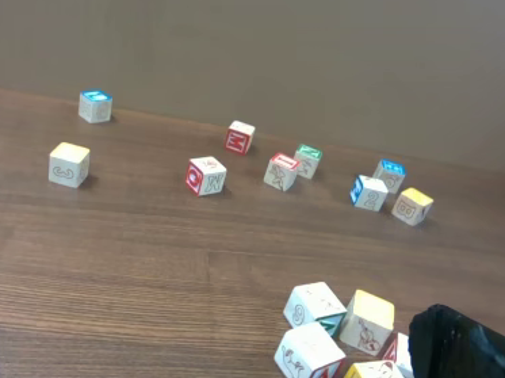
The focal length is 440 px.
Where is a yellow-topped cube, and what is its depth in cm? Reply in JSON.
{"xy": [367, 323], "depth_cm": 31.7}
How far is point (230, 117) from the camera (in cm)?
64.1
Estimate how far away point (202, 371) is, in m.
0.282
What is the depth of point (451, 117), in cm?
67.1
